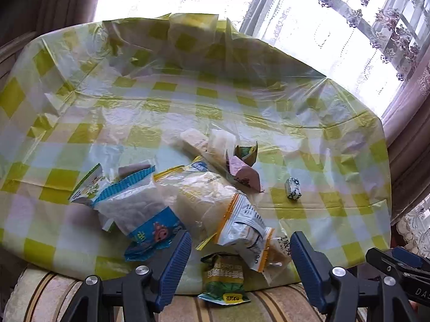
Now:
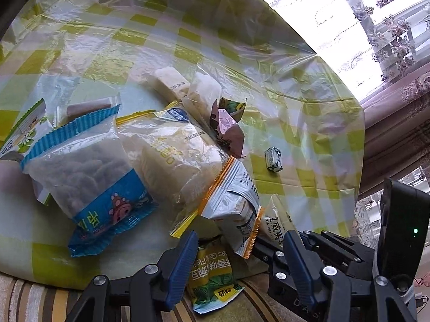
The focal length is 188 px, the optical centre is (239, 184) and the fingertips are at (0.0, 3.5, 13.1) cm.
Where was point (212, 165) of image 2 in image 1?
[225, 199]
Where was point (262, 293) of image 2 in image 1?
[278, 302]
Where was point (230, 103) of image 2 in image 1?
[243, 149]
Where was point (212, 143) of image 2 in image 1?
[227, 184]
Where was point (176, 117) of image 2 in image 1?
[198, 169]
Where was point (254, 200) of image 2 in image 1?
[258, 225]
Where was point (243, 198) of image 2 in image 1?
[247, 225]
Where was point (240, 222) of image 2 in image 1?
[248, 244]
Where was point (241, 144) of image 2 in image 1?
[257, 180]
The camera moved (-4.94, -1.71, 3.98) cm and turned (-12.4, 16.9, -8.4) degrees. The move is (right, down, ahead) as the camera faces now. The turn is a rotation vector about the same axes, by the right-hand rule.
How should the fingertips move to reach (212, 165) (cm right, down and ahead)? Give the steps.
Match in image 1: (225, 199)
Lens distortion: small
Corrected for the turn = (225, 199) rotated by (12.4, -16.9, 8.4) degrees = (167, 151)
Shift in x = 167 - 212 = -45 px
Pixels from centre = 167 - 239 = -72 px
Depth = (focal length · move right - pixels from centre · move ahead) / shift = (188 · (-4.94) - (-72) · 3.98) / (-45) = (-928.72 - (-286.56)) / (-45) = -642.16 / (-45) = 14.3 cm
Right of the camera = (x - centre x) · depth / focal length = (212 - 239) · 14.3 / 188 = -2.1 cm
Down from the camera = (y - centre y) · depth / focal length = (165 - 184) · 14.3 / 188 = -1.4 cm
From the fingertips = (right, down, depth) - fingertips = (-2.1, -1.4, 14.3) - (0.0, 3.5, 13.1) = (-2.1, -4.9, 1.2) cm
If I closed now, would that point be between the fingertips? no
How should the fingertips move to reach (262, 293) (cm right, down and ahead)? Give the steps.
Match in image 1: (278, 302)
Lens distortion: significant, but it mostly cancels in the depth
Corrected for the turn = (278, 302) rotated by (12.4, -16.9, 8.4) degrees = (208, 251)
Shift in x = 208 - 262 = -54 px
Pixels from centre = 208 - 239 = -31 px
Depth = (focal length · move right - pixels from centre · move ahead) / shift = (188 · (-4.94) - (-31) · 3.98) / (-54) = (-928.72 - (-123.38)) / (-54) = -805.34 / (-54) = 14.9 cm
Right of the camera ≈ 2.1 cm
Down from the camera ≈ 9.8 cm
From the fingertips = (right, down, depth) - fingertips = (2.1, 9.8, 14.9) - (0.0, 3.5, 13.1) = (2.1, 6.3, 1.8) cm
If I closed now, would that point be between the fingertips? no
